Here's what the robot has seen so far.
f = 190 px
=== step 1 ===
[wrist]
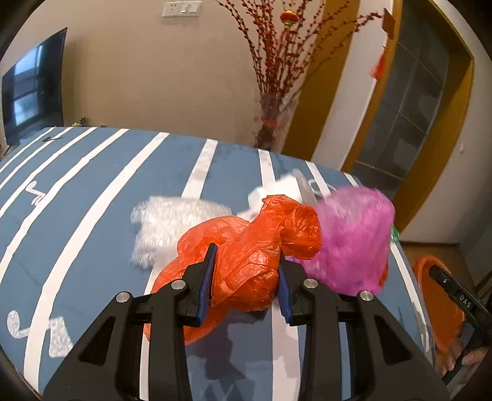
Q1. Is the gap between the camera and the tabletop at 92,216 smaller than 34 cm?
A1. yes

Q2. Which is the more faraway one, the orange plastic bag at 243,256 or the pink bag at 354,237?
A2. the pink bag

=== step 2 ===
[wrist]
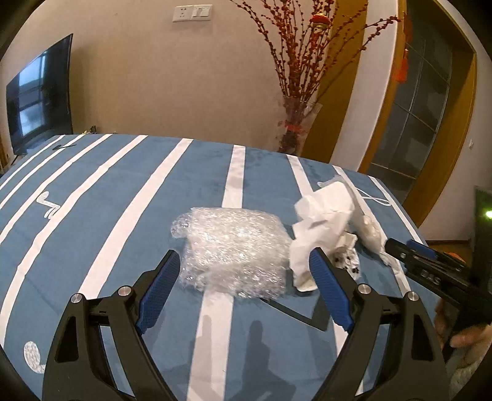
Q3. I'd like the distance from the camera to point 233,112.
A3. 77.4 cm

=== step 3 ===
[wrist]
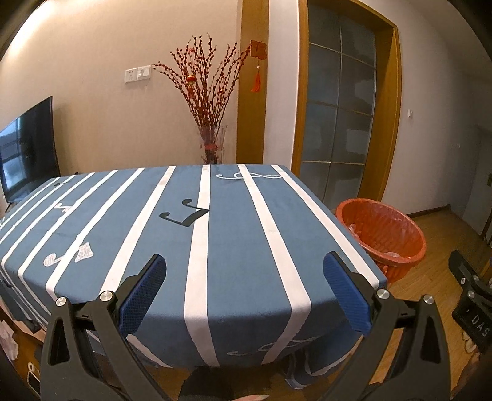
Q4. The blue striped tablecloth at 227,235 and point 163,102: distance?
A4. 93.5 cm

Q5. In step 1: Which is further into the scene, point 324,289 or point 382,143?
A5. point 382,143

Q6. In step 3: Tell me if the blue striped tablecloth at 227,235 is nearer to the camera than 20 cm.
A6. no

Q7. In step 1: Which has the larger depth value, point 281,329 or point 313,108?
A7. point 313,108

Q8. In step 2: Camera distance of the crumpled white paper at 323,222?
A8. 17.0 cm

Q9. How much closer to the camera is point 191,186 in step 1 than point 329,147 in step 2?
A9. 53.2 cm

